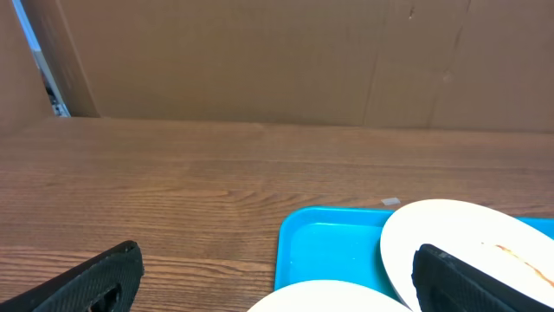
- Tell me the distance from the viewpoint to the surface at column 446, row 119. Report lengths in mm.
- 599 mm
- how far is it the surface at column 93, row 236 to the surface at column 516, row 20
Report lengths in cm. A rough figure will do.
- 74 cm
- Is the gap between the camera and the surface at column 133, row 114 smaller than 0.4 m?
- No
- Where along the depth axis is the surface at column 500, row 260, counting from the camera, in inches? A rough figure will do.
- 11 in
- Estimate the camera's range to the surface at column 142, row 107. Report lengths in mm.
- 646 mm
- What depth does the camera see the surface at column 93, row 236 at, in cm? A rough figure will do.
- 32 cm
